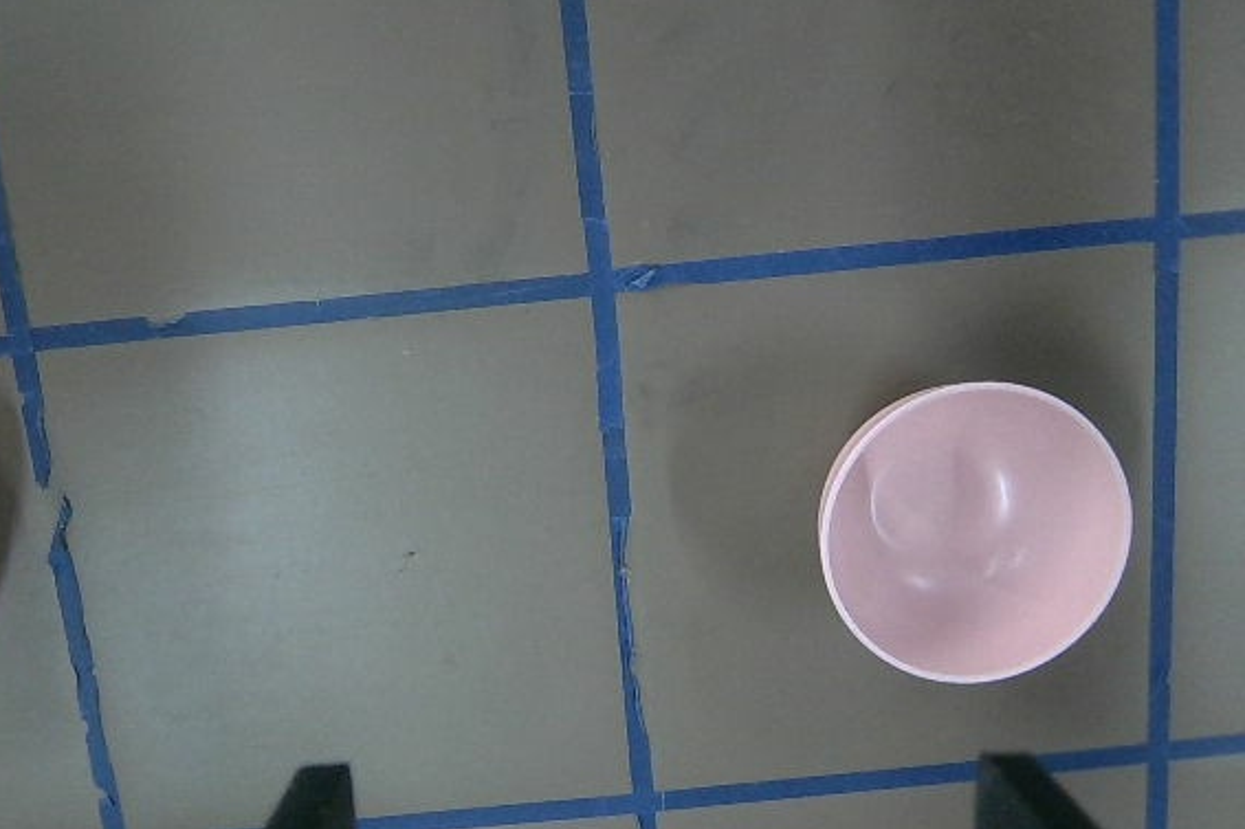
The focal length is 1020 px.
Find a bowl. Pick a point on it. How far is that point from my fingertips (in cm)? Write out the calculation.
Where the fingertips would meet: at (659, 782), depth ~ 16.0 cm
Bowl: at (977, 500), depth ~ 43.3 cm
Forward = object depth - fingertip depth = 43.3 - 16.0 = 27.3 cm
Right of the fingertips ~ 15.6 cm
Down from the fingertips ~ -2.2 cm
Straight-line distance = sqrt(forward**2 + right**2 + down**2) = sqrt(27.3**2 + 15.6**2 + (-2.2)**2) = 31.5 cm
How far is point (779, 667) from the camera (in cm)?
45.0
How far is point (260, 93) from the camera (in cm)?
40.4
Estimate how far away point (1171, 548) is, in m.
0.44
